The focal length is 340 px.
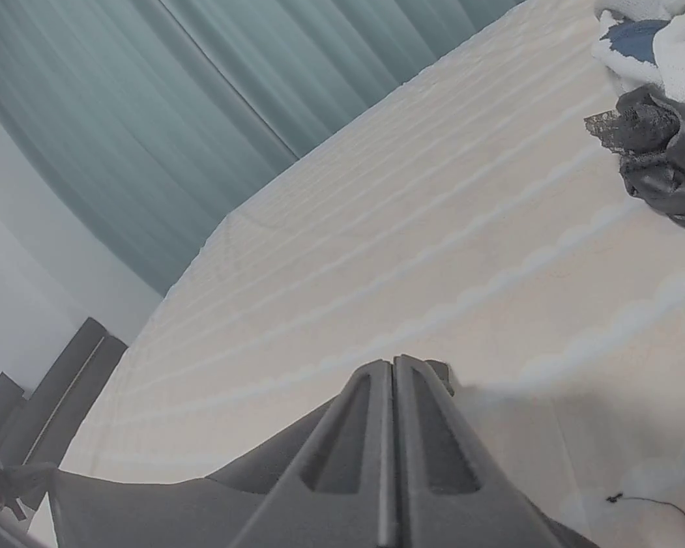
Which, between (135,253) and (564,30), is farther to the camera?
(135,253)

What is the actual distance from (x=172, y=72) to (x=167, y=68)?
3.3cm

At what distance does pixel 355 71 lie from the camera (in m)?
1.223

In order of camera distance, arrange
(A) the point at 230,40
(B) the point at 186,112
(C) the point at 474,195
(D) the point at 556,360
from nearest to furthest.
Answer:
(D) the point at 556,360
(C) the point at 474,195
(A) the point at 230,40
(B) the point at 186,112

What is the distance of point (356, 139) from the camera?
846mm

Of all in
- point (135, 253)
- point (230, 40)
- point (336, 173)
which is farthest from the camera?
point (135, 253)

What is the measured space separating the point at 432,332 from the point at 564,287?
3.89 inches

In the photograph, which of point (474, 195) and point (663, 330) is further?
point (474, 195)

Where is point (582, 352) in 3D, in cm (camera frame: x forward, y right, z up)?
(15.8, 12.6, -4.9)

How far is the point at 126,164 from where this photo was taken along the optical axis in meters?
1.701

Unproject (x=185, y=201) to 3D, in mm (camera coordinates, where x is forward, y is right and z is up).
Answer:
(1821, -900, 374)

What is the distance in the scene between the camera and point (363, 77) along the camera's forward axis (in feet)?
4.061

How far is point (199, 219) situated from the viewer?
1.892 meters

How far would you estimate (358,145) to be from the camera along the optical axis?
768 millimetres

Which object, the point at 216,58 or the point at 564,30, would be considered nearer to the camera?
the point at 564,30

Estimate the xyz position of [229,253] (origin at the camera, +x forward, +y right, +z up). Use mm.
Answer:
(893, -300, 46)

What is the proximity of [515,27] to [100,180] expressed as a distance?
2.262 metres

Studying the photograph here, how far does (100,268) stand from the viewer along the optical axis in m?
2.093

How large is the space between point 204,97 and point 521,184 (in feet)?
5.094

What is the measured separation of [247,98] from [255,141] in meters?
0.207

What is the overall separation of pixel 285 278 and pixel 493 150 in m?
0.339

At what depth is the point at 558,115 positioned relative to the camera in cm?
29.0

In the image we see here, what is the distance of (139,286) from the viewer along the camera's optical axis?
2297 mm
